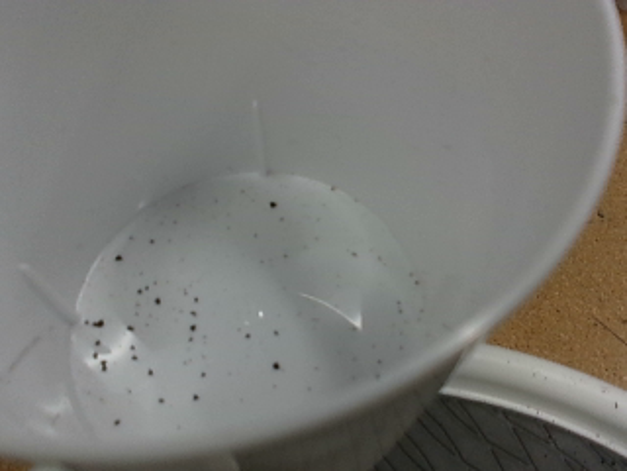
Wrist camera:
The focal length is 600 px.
(1) What is the depth separation between the spot at pixel (524, 417) and the spot at pixel (508, 332), the farther of the two?
A. 0.215 meters
B. 0.387 meters
C. 0.119 meters
Solution: A.
(2) How far does the spot at pixel (606, 387) lie from the point of view of this shot?
A. 0.185 meters
B. 0.131 meters
Solution: A.
(3) Depth reading at the spot at pixel (569, 387)?
A. 0.353 meters
B. 0.666 meters
C. 0.187 meters
Solution: C.
